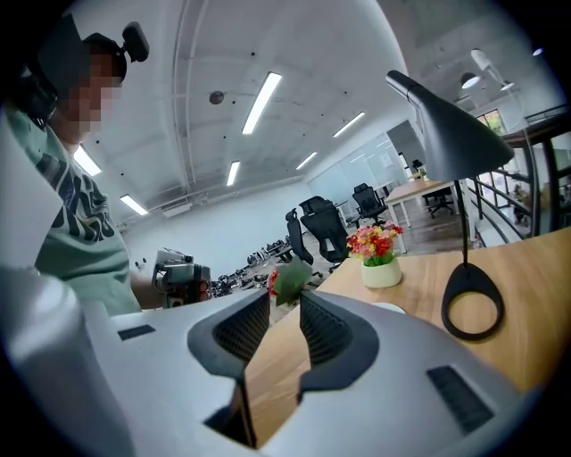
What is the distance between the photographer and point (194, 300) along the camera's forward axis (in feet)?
0.709

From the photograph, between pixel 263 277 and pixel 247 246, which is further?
pixel 247 246

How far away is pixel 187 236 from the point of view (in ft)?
13.126

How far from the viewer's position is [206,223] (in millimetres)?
4406

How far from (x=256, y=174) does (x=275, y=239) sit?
2784 mm

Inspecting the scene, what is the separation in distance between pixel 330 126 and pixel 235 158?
3.790 metres

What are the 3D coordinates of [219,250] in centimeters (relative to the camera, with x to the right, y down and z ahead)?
(-231.9, 97.6, 441.4)

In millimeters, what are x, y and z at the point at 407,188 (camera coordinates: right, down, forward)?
(1645, -459, 1429)

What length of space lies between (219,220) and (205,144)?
2690 millimetres

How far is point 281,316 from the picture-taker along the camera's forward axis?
4.873 feet

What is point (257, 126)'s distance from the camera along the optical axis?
312.1 cm

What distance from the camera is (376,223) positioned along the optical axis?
261.8 centimetres

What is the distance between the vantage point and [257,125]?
309.3 cm

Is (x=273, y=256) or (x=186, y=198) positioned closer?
(x=186, y=198)

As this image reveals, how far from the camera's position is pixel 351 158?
462.3cm

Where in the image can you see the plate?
(390, 308)

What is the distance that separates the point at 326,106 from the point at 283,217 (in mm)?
4434

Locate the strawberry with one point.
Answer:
[285,283]

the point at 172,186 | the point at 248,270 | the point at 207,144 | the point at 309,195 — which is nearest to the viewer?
the point at 207,144
